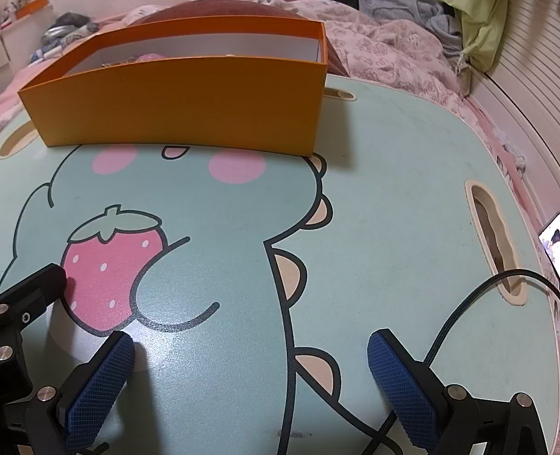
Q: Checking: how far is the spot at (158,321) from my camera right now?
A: Around 11.0 centimetres.
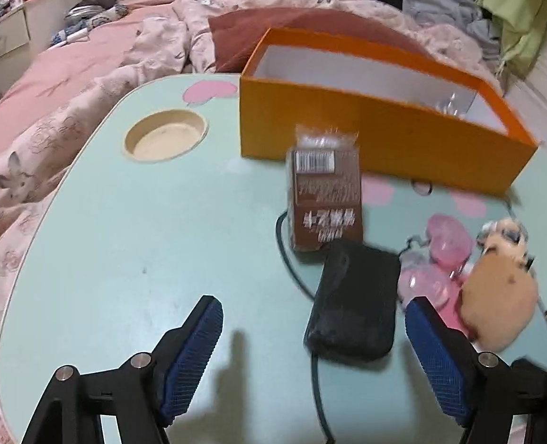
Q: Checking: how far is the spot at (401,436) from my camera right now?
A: Around 10.5 centimetres.
